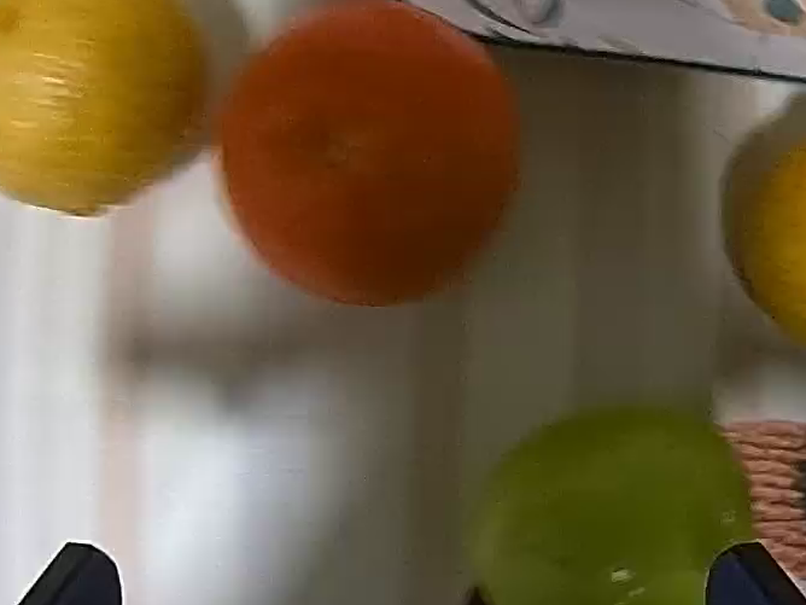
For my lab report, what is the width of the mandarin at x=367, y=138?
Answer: 59 mm
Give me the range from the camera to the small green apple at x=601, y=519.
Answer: 133 mm
